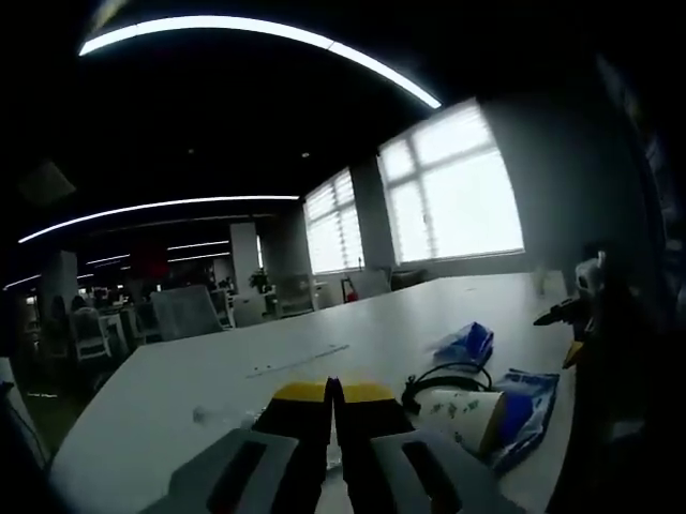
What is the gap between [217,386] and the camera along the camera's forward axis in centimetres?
41.6

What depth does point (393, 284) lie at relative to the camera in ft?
8.824

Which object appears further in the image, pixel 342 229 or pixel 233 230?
pixel 233 230

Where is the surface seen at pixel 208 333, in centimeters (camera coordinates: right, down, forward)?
(-89.5, 42.1, 131.9)

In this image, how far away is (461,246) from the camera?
7.731 feet

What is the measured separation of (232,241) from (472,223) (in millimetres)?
4832

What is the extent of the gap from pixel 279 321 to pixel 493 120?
9.145ft

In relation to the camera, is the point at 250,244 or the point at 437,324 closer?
the point at 437,324

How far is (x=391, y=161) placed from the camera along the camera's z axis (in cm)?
299.7

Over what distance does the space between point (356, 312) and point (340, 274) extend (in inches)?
127.84

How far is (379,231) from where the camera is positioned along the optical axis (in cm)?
332.5

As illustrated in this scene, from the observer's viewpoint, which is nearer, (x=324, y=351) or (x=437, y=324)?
(x=324, y=351)

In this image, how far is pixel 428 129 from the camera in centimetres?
237.8

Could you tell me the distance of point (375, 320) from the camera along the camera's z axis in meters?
0.876

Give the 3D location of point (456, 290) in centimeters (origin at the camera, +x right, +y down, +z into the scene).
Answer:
(66.7, 11.1, 119.4)

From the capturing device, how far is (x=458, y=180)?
223.0cm

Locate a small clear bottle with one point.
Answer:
(220, 414)

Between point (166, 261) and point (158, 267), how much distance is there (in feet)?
0.609
